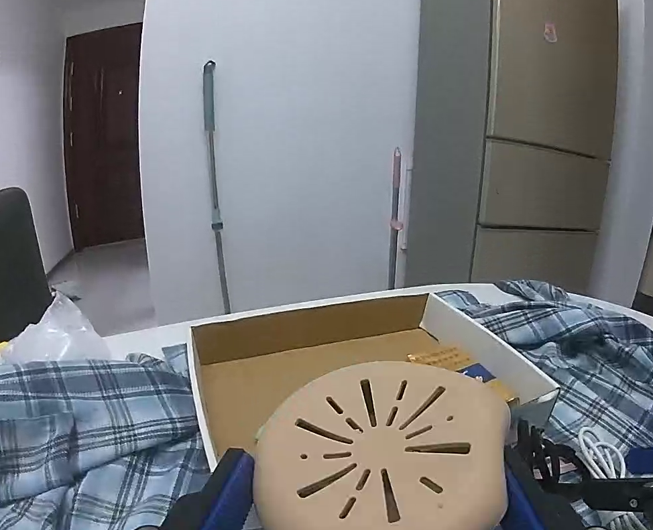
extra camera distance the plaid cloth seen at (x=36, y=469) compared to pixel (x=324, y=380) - 6.2 centimetres.
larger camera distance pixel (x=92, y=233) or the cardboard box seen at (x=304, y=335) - Pixel (x=92, y=233).
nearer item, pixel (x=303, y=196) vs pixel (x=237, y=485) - Pixel (x=237, y=485).
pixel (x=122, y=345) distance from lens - 40.6 centimetres.
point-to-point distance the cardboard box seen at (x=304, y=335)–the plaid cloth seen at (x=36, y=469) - 25.7 centimetres.
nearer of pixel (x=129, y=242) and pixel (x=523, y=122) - Pixel (x=523, y=122).
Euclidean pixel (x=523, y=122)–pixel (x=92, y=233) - 385.2 centimetres.
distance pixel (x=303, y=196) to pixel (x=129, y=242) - 297.8 centimetres.
